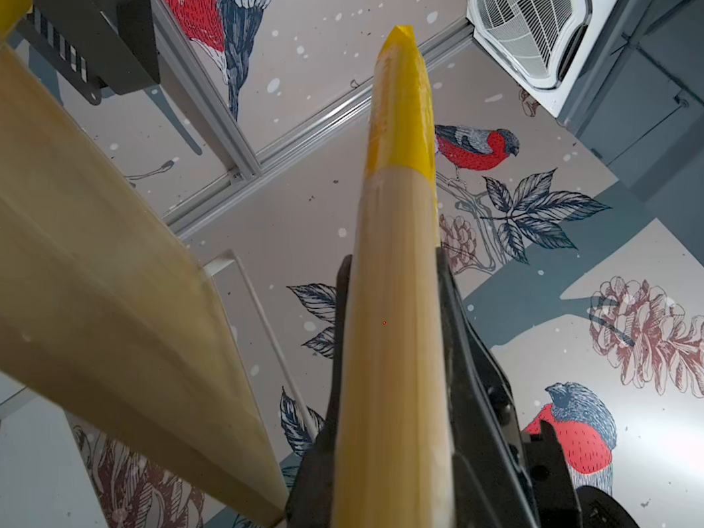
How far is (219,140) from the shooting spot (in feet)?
2.346

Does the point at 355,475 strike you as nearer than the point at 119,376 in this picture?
Yes

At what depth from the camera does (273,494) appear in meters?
0.224

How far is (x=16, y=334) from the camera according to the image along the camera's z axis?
124 millimetres

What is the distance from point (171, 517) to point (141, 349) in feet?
2.181

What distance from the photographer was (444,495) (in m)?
0.077

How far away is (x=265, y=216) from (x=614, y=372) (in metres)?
0.640

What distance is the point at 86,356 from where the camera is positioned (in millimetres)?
144

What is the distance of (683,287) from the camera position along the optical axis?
2.300ft

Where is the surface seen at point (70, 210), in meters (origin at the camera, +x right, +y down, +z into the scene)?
(-0.114, -0.022, 0.193)

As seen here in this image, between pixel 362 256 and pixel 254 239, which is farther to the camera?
pixel 254 239

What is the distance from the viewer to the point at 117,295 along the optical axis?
19.0cm

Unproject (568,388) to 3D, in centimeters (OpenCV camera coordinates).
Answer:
(34.2, 17.9, 69.4)

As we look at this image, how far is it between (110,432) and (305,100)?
28.96 inches

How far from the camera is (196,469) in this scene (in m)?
0.181

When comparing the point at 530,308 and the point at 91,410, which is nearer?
the point at 91,410

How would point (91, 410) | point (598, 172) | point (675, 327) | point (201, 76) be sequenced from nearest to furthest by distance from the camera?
1. point (91, 410)
2. point (201, 76)
3. point (675, 327)
4. point (598, 172)

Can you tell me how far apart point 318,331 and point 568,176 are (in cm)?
51.4

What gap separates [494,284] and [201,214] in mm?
541

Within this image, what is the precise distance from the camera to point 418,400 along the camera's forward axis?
8.4 cm

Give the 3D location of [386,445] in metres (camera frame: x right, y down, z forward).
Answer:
(0.006, 0.028, 0.079)

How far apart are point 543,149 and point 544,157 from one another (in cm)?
1.6

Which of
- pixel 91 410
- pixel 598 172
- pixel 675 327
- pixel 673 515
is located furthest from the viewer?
pixel 598 172
